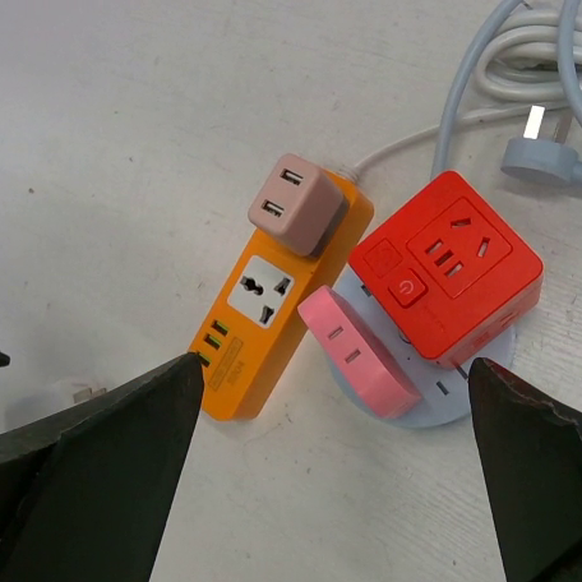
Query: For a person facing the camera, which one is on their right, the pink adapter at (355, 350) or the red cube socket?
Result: the pink adapter
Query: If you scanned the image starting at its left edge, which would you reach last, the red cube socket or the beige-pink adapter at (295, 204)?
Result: the red cube socket
